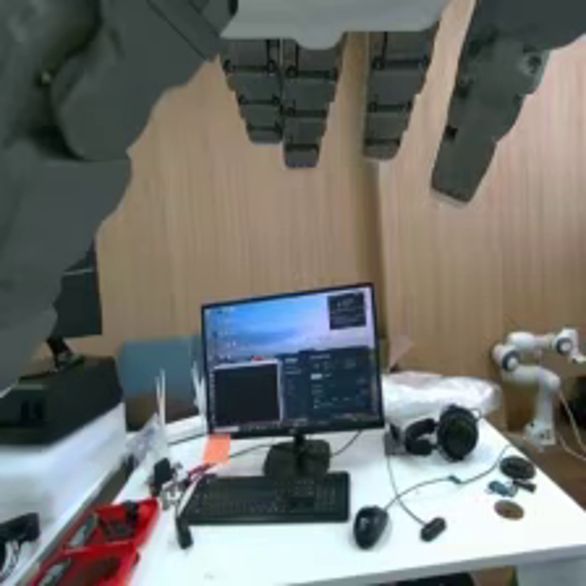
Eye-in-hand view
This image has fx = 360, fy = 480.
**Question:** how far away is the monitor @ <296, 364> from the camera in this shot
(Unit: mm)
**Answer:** That's 1081 mm.

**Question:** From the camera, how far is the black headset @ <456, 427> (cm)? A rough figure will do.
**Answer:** Somewhere near 101 cm.

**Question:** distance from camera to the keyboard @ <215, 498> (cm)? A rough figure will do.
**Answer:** The depth is 97 cm.

